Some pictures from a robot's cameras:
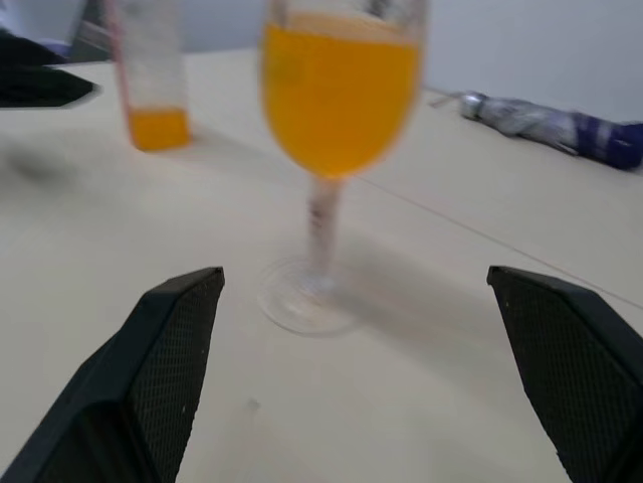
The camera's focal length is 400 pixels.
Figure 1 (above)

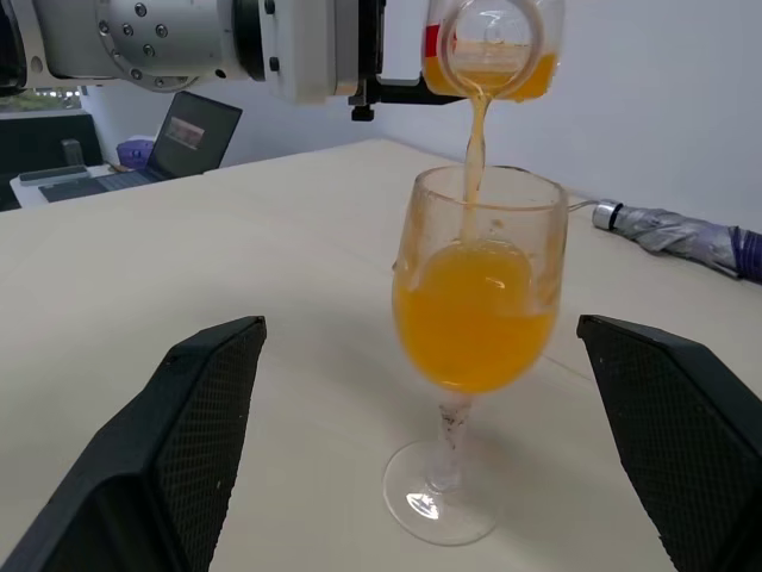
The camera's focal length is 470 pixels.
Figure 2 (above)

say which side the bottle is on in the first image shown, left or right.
left

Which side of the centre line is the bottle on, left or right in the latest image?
right

